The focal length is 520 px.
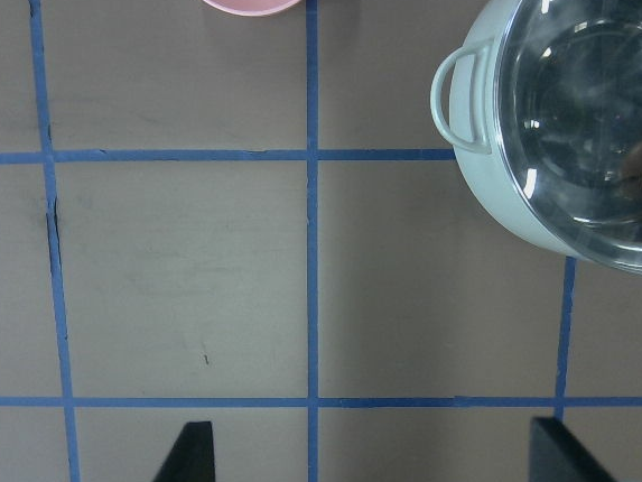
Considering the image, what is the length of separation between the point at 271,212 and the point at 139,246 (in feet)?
0.418

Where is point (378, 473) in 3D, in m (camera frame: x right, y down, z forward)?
(0.057, 0.232, 0.515)

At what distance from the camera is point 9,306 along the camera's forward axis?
49.7cm

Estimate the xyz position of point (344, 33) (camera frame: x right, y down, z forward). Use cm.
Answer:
(2.0, -18.1, 45.0)

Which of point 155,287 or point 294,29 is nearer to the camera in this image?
point 294,29

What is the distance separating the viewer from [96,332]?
499 millimetres

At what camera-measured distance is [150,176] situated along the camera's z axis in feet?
1.556

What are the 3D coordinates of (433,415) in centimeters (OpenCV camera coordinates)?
(10.9, 17.0, 50.4)

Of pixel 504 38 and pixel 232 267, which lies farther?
pixel 232 267

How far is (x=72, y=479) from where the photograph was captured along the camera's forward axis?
1.721 ft

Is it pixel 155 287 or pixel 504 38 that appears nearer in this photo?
pixel 504 38

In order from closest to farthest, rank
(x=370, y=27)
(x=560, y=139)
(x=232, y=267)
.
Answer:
1. (x=560, y=139)
2. (x=370, y=27)
3. (x=232, y=267)

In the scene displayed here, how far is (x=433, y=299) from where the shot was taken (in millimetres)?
486

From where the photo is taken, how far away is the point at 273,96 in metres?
0.460

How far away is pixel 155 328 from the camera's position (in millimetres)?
497

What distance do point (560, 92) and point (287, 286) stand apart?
0.938ft

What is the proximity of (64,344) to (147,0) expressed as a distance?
12.86 inches

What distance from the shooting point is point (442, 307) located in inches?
19.16

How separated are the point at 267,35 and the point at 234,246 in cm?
18.9

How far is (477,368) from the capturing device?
0.495m

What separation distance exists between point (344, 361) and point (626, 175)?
0.293 meters

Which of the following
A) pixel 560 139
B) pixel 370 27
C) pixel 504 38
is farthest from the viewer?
pixel 370 27

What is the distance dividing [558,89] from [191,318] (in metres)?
0.379
